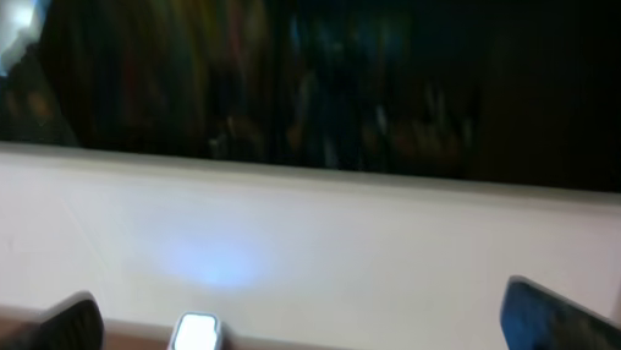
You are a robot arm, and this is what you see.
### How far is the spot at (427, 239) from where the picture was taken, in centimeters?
75.2 centimeters

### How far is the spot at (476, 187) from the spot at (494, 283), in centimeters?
19.6 centimeters

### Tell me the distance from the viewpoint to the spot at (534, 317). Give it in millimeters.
83 millimeters

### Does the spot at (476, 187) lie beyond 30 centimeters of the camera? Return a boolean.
true

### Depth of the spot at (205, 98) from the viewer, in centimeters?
71.3 centimeters

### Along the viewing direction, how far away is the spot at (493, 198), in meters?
0.723 meters

